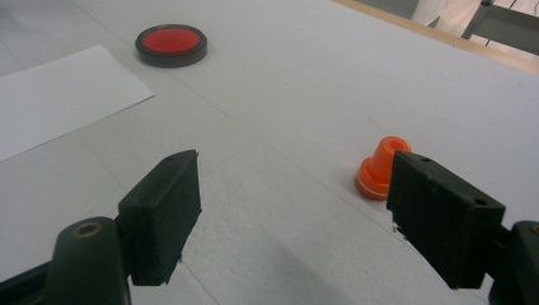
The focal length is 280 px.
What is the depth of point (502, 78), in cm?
29.3
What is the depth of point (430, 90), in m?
0.265
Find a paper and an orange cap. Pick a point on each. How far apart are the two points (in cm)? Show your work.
Paper: pixel (66, 93), depth ≈ 22.5 cm
Orange cap: pixel (373, 176), depth ≈ 16.5 cm
Gap in the image plane ≈ 23.7 cm
Depth gap = 22.5 - 16.5 = 6.0 cm
Distance = √(gap in the image plane² + depth gap²) = √(23.7² + 6.0²) = 24.4 cm
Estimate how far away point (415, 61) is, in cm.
30.3
